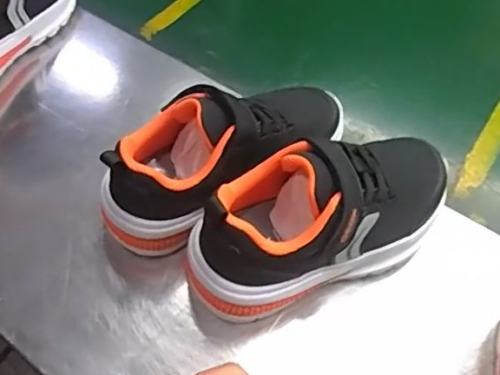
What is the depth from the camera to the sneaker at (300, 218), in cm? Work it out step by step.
Edge pixels: (187, 265), (446, 167)
Real size across the line of sight ≈ 18.0 cm
Size in pixels = √((446 - 187)² + (265 - 167)²) = 277 px
Focal length ≈ 540 px
Depth = focal length · real size / size in pixels = 540 · 18.0 / 277 = 35.1 cm
